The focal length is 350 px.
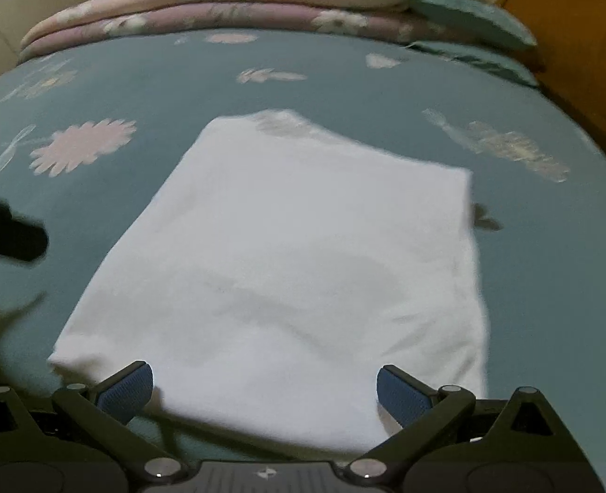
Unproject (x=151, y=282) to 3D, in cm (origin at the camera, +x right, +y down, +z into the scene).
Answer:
(-9.0, 2.0, 19.3)

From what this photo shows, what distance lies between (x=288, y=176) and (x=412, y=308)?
15.5 centimetres

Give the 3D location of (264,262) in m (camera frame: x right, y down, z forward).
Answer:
(-0.024, 0.010, 0.213)

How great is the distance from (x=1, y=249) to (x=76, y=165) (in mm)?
185

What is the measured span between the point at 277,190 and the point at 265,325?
12.7 cm

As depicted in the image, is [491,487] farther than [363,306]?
No

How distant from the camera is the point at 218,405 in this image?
5.65 inches

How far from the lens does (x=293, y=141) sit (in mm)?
337

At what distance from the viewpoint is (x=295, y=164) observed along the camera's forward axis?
0.305m

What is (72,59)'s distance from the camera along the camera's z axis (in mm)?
789

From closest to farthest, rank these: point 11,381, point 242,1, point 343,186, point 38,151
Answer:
point 11,381, point 343,186, point 38,151, point 242,1

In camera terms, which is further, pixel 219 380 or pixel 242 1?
pixel 242 1

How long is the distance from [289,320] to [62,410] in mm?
130

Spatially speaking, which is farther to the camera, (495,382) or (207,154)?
(207,154)

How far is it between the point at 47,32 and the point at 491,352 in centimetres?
180.9

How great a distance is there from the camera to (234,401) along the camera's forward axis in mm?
146

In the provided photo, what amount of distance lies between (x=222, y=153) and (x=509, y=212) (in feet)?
0.930

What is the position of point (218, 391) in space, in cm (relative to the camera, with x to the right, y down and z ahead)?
(-3.9, 6.8, 14.9)

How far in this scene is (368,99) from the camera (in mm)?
476

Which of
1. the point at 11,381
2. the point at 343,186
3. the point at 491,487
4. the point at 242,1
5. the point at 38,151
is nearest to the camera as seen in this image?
the point at 491,487

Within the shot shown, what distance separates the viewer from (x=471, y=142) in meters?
0.413

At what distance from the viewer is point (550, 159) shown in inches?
17.11

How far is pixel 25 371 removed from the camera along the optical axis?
0.478 ft
